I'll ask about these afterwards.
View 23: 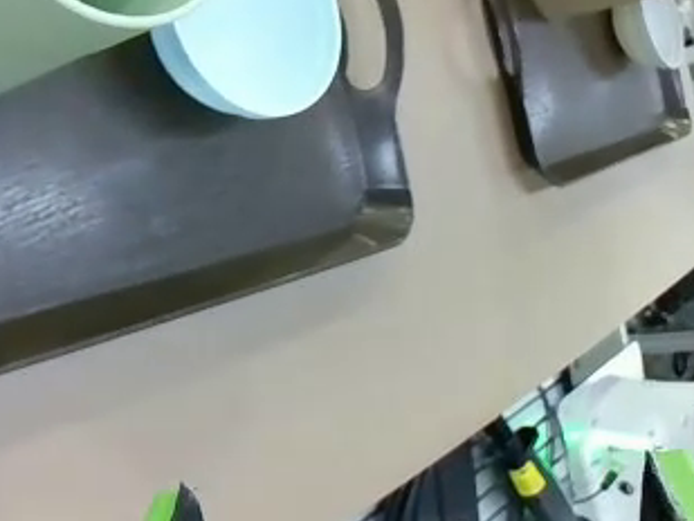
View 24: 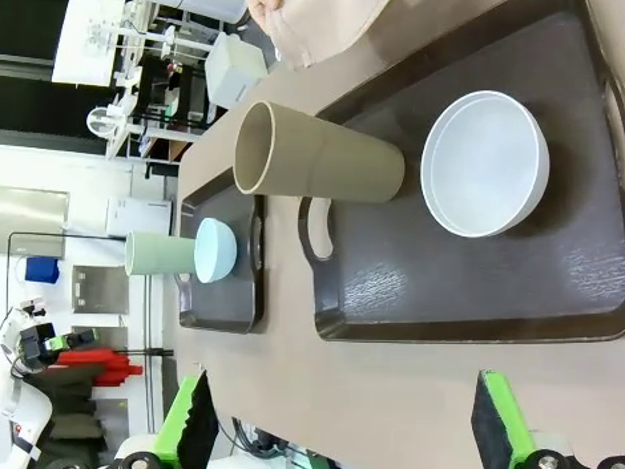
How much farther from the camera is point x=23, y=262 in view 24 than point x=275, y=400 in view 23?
127.8in
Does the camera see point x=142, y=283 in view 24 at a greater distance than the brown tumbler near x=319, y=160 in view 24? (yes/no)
Yes
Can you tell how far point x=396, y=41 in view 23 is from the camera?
About 19.9in
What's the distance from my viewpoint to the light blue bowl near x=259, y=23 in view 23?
About 15.6in
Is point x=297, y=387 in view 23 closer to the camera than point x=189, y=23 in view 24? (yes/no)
Yes
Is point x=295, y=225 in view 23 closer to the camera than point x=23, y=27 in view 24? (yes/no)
Yes
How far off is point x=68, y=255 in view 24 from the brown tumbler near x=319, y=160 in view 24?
About 162.9in
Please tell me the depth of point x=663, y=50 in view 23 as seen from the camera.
About 31.7in
